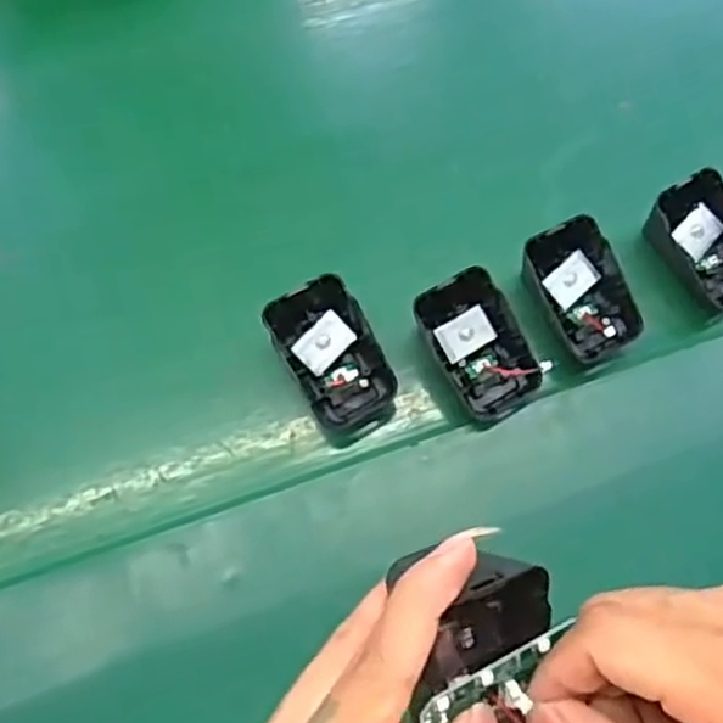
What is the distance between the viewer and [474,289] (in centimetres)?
40.7

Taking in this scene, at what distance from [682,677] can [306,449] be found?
236 mm

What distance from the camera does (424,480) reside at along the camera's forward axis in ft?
1.321

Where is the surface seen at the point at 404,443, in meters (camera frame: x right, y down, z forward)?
(0.023, 0.039, 0.412)

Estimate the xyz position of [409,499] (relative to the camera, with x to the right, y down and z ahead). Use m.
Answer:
(0.025, 0.064, 0.401)

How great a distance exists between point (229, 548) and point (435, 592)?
0.599 ft

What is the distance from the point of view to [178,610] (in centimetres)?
38.8

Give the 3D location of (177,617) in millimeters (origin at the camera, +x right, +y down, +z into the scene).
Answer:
(-78, 111, 387)

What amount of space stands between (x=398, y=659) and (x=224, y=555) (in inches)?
7.24

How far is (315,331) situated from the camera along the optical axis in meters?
0.416

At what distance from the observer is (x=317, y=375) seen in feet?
1.370

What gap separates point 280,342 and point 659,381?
198mm

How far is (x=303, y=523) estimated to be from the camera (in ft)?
1.310

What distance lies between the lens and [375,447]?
41.7cm

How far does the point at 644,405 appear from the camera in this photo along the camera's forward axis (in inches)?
16.95

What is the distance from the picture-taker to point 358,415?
413 millimetres
